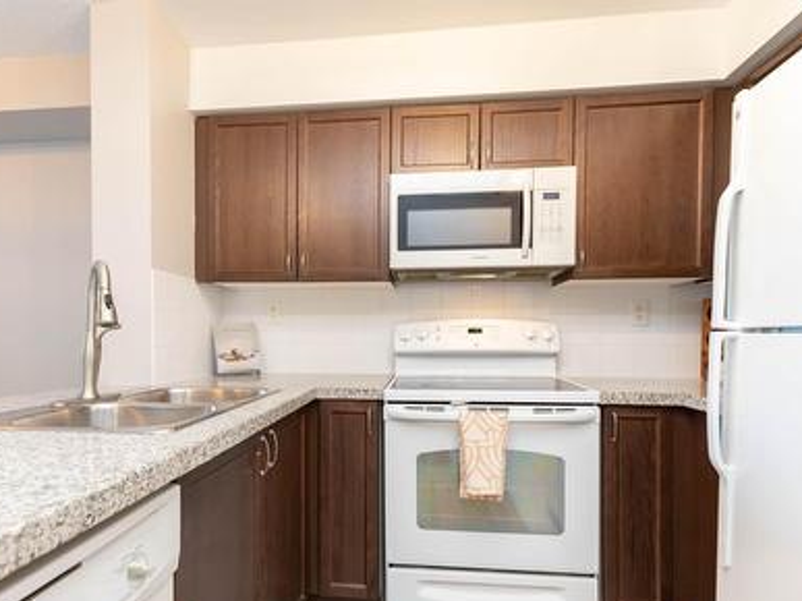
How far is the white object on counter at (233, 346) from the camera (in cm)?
256.4
